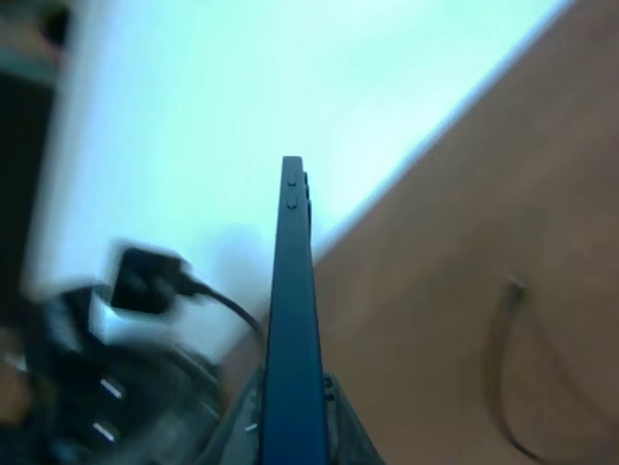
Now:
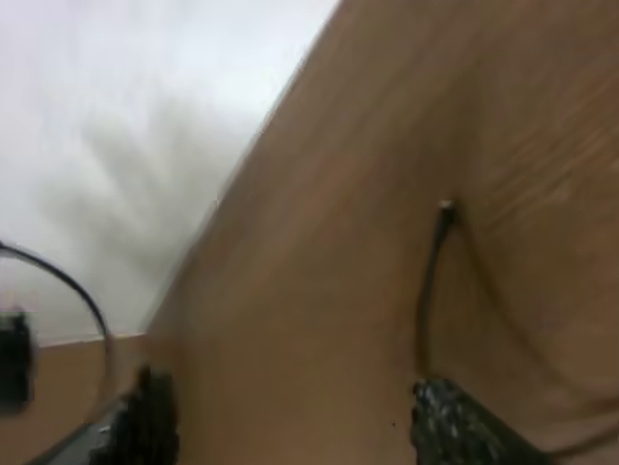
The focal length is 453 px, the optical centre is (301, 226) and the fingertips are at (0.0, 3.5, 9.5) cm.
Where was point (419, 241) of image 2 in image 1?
[489, 308]
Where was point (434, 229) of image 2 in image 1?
[504, 300]
